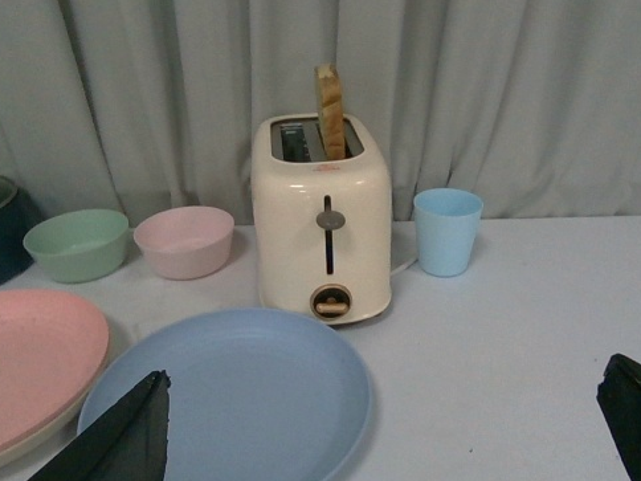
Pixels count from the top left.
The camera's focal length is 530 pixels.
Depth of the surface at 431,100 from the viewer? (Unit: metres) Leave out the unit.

0.618

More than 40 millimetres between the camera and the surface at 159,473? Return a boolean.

true

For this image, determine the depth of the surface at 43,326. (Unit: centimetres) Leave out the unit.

52.7

